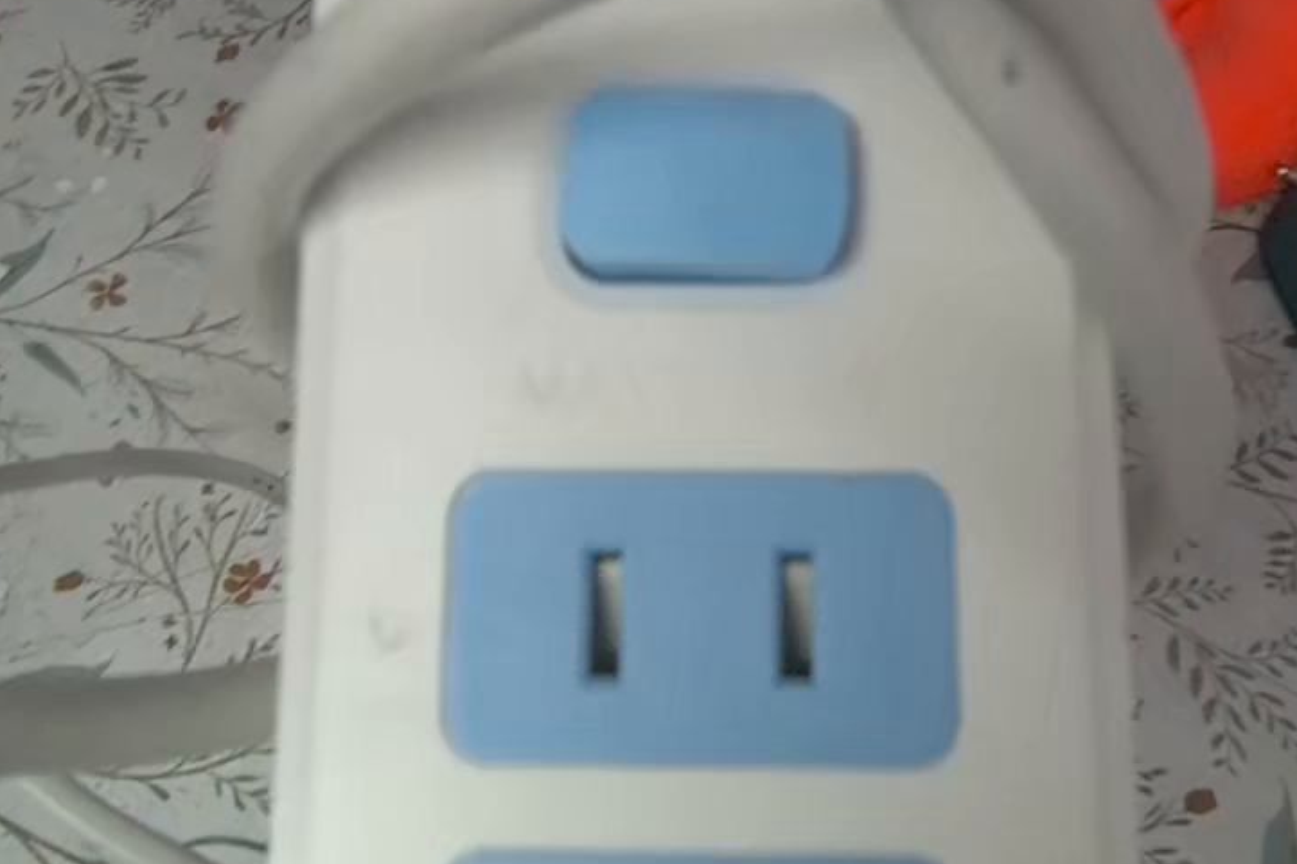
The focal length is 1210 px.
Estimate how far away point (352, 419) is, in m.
0.078
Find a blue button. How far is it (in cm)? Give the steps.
Location: (706, 189)
Opposite edges: (557, 186), (859, 186)
Size in pixels = 859 - 557 = 302 px
Physical size: about 2.0 cm
Depth = focal length * physical size / size in pixels = 1210 * 2.0 / 302 = 8.0 cm
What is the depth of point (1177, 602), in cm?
37.9
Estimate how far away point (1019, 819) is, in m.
0.074
